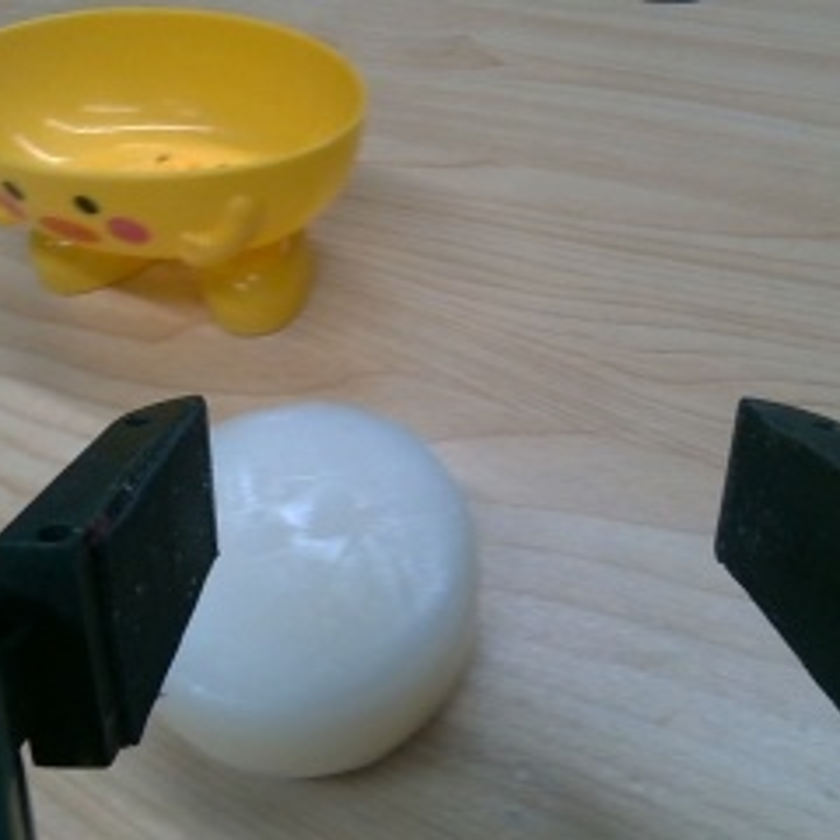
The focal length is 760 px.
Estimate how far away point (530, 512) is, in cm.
17.2
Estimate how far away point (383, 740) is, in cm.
12.7
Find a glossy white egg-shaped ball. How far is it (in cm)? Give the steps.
Pixel: (341, 586)
Edge pixels: (296, 774), (369, 414)
Size in pixels = √((369 - 296)² + (774 - 414)²) = 367 px
Physical size ≈ 6.5 cm
Distance = focal length · physical size / size in pixels = 760 · 6.5 / 367 = 13.5 cm
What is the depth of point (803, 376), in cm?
18.9
